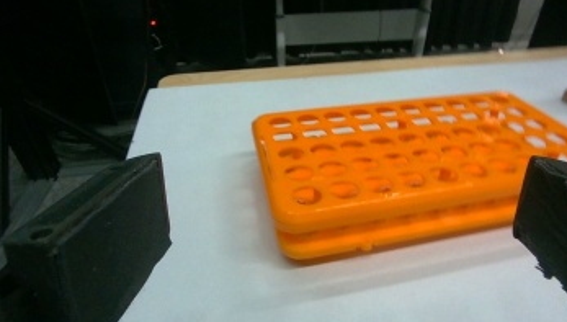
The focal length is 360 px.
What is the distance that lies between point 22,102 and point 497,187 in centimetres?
142.6

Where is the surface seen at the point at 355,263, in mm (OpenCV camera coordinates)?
(47, 66, 228)

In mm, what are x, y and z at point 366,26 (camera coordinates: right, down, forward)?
(433, -694, 1798)

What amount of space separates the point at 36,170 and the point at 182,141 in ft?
4.08

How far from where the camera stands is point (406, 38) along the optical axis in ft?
6.14

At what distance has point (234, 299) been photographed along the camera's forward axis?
0.691 feet

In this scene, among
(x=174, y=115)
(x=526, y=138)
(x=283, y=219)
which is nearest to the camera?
(x=283, y=219)

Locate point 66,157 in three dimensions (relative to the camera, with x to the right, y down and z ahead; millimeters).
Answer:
(-842, -13, 1432)

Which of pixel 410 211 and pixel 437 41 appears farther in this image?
pixel 437 41

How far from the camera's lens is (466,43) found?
2.39 m

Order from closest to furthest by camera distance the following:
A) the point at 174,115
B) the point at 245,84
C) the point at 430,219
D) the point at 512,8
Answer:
the point at 430,219, the point at 174,115, the point at 245,84, the point at 512,8

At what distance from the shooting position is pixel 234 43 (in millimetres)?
1702

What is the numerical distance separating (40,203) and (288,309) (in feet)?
4.36

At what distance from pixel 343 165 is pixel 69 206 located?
0.611 feet

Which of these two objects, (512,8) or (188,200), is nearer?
(188,200)

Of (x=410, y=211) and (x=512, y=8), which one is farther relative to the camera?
(x=512, y=8)

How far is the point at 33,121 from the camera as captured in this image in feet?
4.14

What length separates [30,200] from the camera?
1258 millimetres

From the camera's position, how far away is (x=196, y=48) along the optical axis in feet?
6.23

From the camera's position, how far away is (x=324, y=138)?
264 mm

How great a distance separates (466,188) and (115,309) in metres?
0.20

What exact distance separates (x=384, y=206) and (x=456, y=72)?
369 mm

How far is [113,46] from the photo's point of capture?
4.388 feet
